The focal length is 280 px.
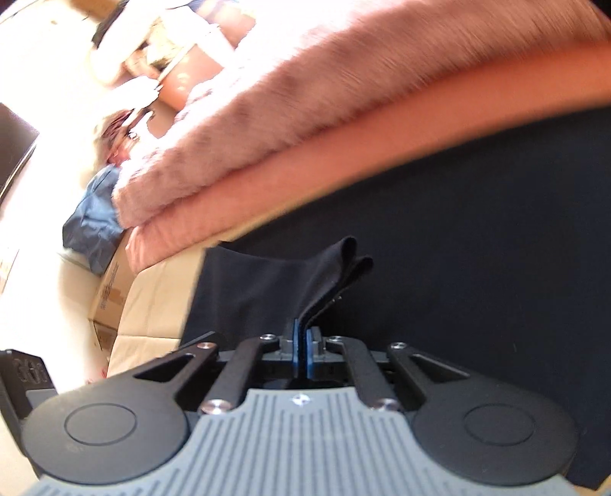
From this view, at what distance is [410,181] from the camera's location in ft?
0.73

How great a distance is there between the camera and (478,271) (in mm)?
156

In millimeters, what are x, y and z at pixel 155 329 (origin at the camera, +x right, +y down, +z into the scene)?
(-238, 119, 409)

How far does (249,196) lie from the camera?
364 millimetres

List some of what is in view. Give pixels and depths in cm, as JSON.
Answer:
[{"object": "navy cloth", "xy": [336, 275], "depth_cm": 15.9}, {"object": "pants", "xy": [458, 248], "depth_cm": 17.2}]

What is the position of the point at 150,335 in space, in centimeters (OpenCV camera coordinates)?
(-25.4, 13.2, 41.5)

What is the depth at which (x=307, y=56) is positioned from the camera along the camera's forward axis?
0.24 m

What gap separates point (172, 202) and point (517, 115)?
51.7 cm

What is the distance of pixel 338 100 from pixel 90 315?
135.2cm

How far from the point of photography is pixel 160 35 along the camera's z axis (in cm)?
112.5

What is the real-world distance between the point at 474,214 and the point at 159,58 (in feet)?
6.21

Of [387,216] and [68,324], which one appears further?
[68,324]

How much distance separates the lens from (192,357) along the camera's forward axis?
0.259 feet

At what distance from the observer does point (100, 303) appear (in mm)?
1005

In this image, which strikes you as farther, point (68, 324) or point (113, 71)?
point (113, 71)

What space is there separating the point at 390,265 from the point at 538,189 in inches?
5.03

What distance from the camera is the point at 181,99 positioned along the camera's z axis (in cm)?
159.9
